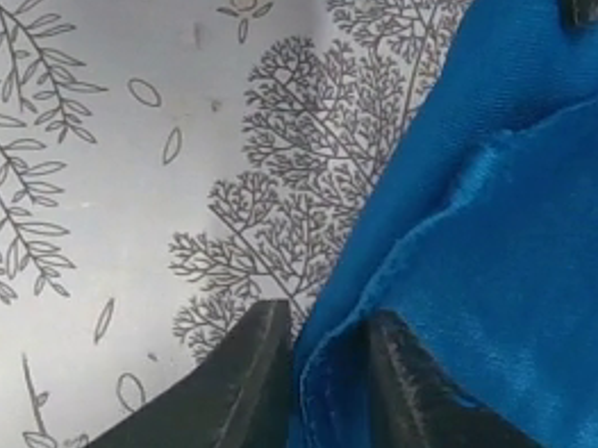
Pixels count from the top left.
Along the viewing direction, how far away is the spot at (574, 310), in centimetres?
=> 17.9 centimetres
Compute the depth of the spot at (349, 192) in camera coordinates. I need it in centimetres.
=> 18.5 centimetres
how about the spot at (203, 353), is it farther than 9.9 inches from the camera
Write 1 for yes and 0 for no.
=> 0
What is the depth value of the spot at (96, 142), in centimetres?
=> 17.7 centimetres
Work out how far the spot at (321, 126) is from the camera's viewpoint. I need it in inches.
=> 7.4 inches
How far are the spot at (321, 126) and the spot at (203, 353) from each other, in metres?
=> 0.053 metres
